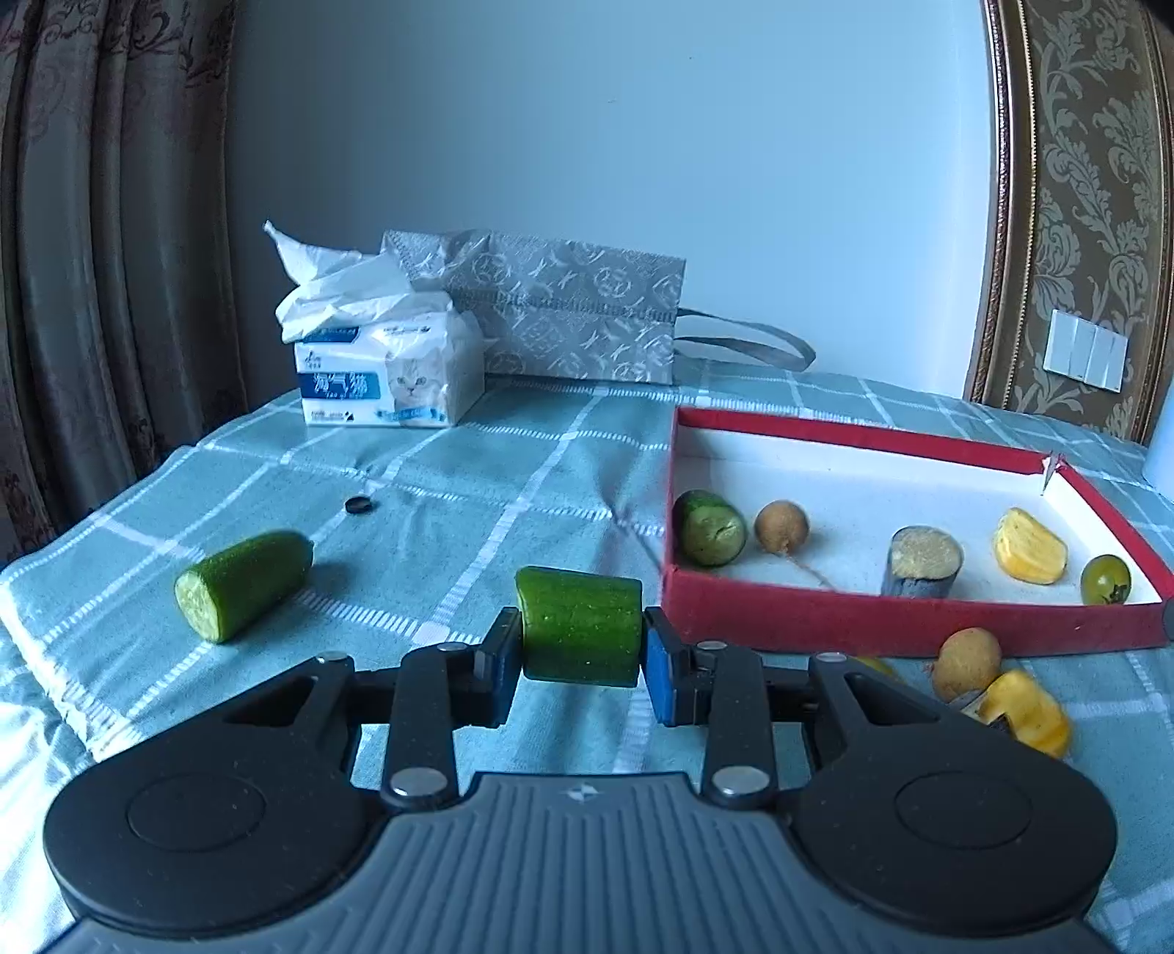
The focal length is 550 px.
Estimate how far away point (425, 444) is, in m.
0.37
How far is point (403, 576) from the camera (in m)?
0.24
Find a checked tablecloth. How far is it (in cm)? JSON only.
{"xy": [469, 505], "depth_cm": 29.7}
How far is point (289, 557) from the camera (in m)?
0.22
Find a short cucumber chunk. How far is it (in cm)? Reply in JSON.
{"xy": [579, 637], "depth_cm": 13.3}
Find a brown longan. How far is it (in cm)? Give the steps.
Pixel: (781, 525)
Endpoints: (769, 503), (794, 553)
Size in pixels = sqrt((794 - 769)**2 + (553 - 503)**2) = 56 px
Physical size ~ 2.7 cm
Distance = focal length * physical size / size in pixels = 550 * 2.7 / 56 = 26.5 cm
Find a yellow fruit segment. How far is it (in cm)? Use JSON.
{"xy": [1029, 547], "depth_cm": 23.1}
